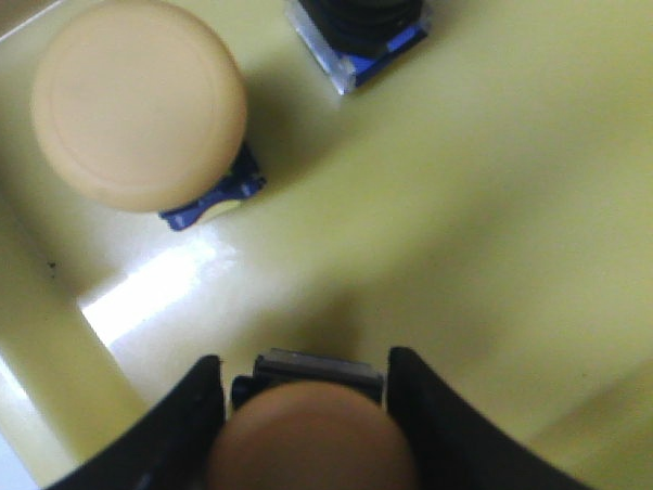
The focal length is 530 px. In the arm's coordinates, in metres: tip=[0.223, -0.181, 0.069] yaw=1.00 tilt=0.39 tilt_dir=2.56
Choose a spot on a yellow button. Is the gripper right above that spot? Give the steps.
Yellow button: at (138, 107)
Going straight down, the gripper lands at: (316, 394)
Offset right in the picture ≈ -0.031 m
Offset up in the picture ≈ 0.057 m
Picture right, in the arm's axes = (cos(yaw), sin(yaw)) = (cos(1.00), sin(1.00)) = (0.540, 0.841)
Picture up, in the arm's axes = (-sin(yaw), cos(yaw)) = (-0.841, 0.540)
Move = offset right × picture right + offset up × picture up = -0.031 × (0.540, 0.841) + 0.057 × (-0.841, 0.540) = (-0.065, 0.005) m
New position = tip + move = (0.223, -0.181) + (-0.065, 0.005) = (0.158, -0.176) m
Length of the move = √((-0.065)² + 0.005²) = 0.065 m
Lined up (within 0.02 m)? 0.065 ≥ 0.02, so no
